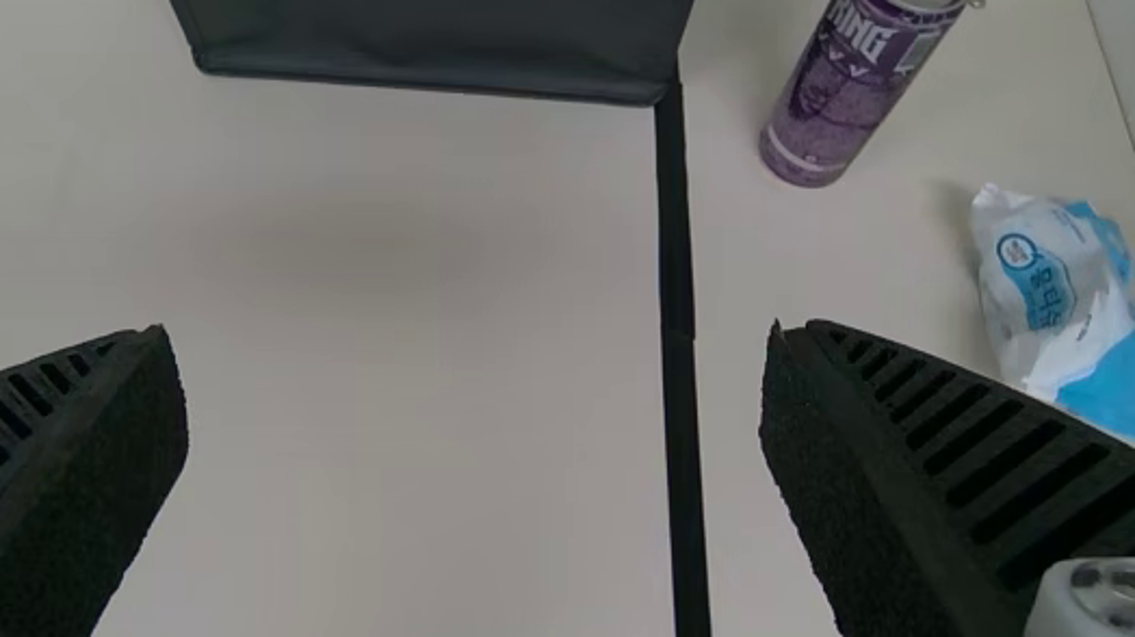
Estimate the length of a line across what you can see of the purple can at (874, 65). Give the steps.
Real size ≈ 5.3 cm
Edge pixels: (818, 28), (906, 87)
Apparent size = √((906 - 818)² + (87 - 28)²) = 106 px
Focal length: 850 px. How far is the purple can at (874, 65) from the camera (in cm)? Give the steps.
Depth = focal length × real size / apparent size = 850 × 5.3 / 106 = 42.5 cm
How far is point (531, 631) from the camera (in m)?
0.406
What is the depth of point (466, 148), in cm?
51.8
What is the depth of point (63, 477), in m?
0.083
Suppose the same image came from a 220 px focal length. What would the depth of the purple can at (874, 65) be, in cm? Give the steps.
Depth = focal length × real size / apparent size = 220 × 5.3 / 106 = 11.0 cm
